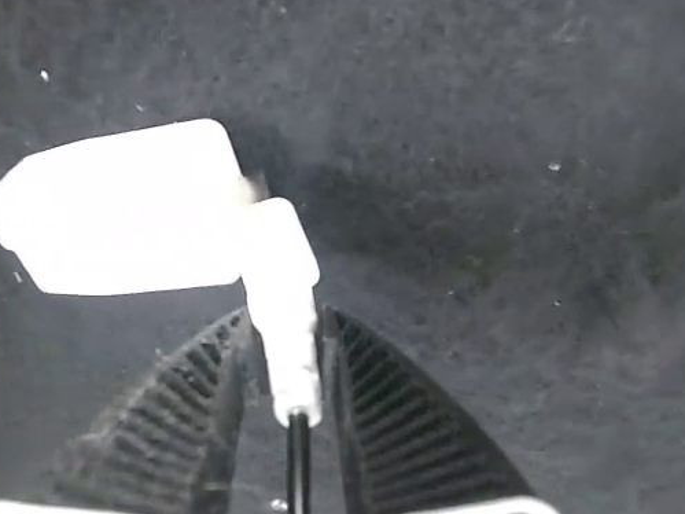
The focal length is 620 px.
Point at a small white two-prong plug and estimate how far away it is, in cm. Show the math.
Position in the image: (280, 279)
Edges: (249, 313), (316, 311)
Apparent span = √((316 - 249)² + (313 - 311)²) = 67 px
True span ≈ 1.3 cm
Depth = focal length · true span / apparent span = 620 · 1.3 / 67 = 12.0 cm
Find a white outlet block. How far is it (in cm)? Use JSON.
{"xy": [120, 209], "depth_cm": 12.6}
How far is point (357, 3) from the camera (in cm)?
10.8
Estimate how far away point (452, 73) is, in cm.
11.4
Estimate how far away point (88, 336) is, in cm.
16.9
